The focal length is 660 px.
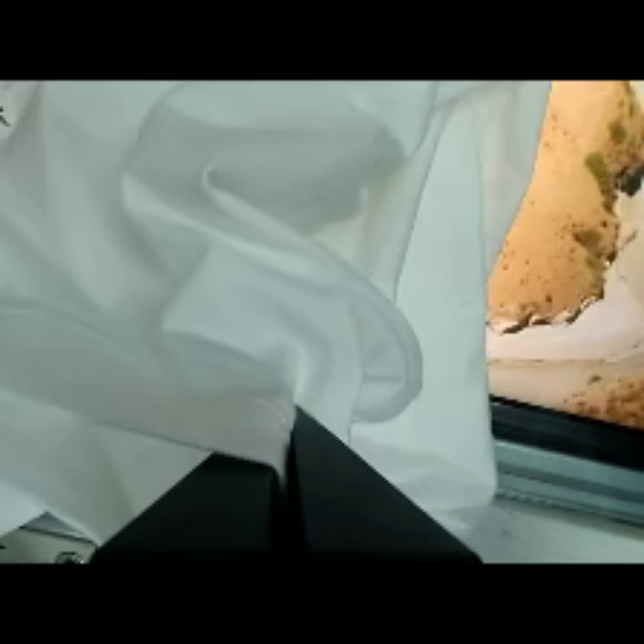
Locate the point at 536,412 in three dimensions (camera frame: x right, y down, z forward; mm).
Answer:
(156, 34, 402)

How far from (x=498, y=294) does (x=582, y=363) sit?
0.067 meters

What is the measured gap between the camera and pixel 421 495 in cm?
40.8

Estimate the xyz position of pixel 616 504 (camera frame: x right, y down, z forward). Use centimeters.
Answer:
(21.4, 9.3, 42.0)

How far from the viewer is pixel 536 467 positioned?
0.414m

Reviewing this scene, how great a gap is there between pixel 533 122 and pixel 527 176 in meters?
0.027

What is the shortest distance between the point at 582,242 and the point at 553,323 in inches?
1.87

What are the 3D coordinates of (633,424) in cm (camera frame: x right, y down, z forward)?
(21.4, 4.0, 40.0)

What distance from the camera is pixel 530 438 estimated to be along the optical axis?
408 mm

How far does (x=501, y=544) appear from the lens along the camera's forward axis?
433mm

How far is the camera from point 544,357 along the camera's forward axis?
1.274ft

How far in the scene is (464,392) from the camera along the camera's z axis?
384mm

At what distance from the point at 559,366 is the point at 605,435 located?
57mm

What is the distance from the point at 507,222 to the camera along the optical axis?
358 mm

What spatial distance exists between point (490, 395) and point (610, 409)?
0.072 m

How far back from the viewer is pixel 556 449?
1.345 feet

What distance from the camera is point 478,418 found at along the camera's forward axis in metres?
0.391

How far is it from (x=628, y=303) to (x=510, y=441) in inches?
4.13
